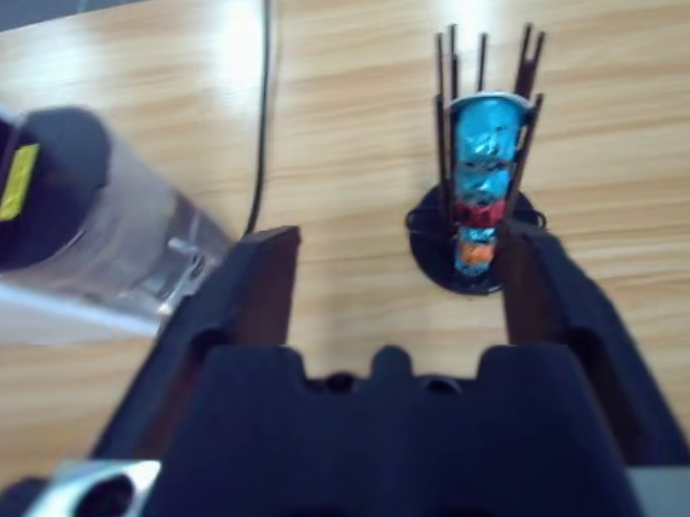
Question: How far is the point at (513, 412) from me, looking through this camera?
Answer: 2.0 inches

Question: what is distance of the point at (160, 197) to the camera
Answer: 11.9 inches

Question: Hey, which is nearer the camera, the point at (365, 267) or the point at (203, 14)?
Answer: The point at (365, 267)

Question: Camera-to-point at (580, 222) range?
Answer: 13.3 inches

Question: From the point at (365, 267), how far is the point at (203, 14)?
Answer: 15.0 inches

Question: Compare the depth of the point at (117, 389) and the point at (340, 412). Which is farther?
Answer: The point at (117, 389)

